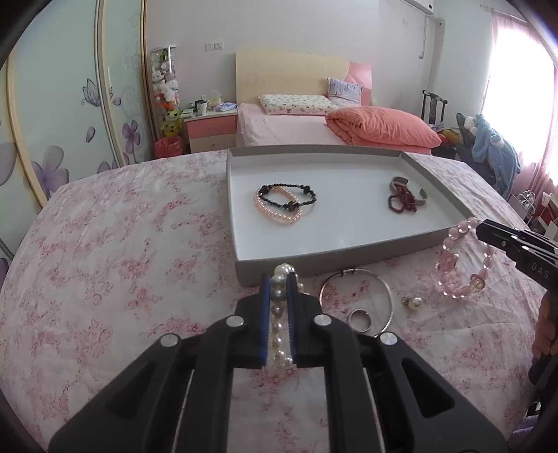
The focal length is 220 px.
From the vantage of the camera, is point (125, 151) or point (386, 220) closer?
point (386, 220)

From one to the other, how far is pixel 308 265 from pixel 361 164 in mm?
252

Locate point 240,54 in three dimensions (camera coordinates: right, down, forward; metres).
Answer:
(-0.346, -1.597, 1.478)

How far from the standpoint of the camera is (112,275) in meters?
0.165

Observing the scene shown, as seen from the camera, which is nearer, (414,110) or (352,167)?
(352,167)

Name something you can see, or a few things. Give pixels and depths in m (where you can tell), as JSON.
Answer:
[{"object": "pink pearl bracelet", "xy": [275, 214]}, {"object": "floral bedspread", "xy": [122, 261], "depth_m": 0.179}, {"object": "pearl earring", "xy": [413, 301], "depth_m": 0.154}, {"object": "black bead bracelet", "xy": [296, 195]}, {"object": "white pearl bracelet", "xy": [279, 314]}, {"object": "ring", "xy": [361, 319]}]

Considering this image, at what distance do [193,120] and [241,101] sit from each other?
0.520m

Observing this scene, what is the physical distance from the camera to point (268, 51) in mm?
1510

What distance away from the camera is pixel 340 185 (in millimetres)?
289

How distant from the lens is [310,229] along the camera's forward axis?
0.225 m

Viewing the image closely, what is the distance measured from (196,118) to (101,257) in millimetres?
1753

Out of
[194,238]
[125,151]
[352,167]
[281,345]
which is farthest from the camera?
[125,151]

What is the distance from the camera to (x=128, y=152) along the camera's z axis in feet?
4.115

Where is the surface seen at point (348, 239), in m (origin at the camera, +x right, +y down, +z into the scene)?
(0.074, 0.012, 0.218)

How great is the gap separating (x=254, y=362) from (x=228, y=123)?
190.2 cm

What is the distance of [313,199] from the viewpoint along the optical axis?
25.6 centimetres

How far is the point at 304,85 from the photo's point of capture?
179.7 centimetres

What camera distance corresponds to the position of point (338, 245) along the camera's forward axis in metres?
0.211
